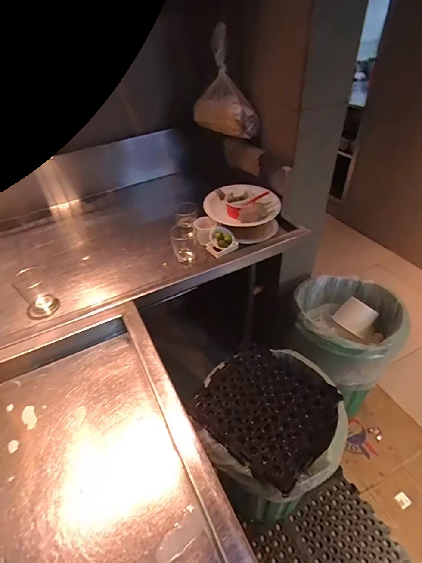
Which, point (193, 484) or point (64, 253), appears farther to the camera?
point (64, 253)

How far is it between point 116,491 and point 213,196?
0.816 metres

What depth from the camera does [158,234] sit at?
0.979m

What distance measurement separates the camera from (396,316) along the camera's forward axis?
46.47 inches

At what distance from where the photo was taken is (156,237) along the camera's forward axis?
97.7cm

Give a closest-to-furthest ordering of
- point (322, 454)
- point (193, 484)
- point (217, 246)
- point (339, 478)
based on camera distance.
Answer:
point (193, 484)
point (322, 454)
point (217, 246)
point (339, 478)

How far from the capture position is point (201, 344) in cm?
163.9

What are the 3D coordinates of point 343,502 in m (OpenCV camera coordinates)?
(0.485, 0.810, 1.128)

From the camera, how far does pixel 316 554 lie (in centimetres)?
103.5

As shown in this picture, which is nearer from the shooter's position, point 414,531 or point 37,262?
point 37,262

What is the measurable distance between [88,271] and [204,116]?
706 millimetres

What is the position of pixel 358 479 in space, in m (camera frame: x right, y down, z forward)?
(0.570, 0.762, 1.187)

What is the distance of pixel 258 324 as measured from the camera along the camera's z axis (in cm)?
138.3

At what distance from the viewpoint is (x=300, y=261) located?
4.048 feet

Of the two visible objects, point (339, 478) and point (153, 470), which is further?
point (339, 478)

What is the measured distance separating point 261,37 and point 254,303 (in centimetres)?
93.3

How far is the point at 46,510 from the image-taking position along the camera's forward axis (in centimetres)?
48.9

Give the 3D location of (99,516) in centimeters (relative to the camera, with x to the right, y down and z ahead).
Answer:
(-17.5, 36.7, 47.9)

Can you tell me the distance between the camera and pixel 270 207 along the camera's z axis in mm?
932

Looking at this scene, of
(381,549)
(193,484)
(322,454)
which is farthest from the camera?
(381,549)

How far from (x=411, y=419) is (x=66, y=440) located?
1.419m

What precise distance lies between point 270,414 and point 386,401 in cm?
88.7

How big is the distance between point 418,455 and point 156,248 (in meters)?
1.320
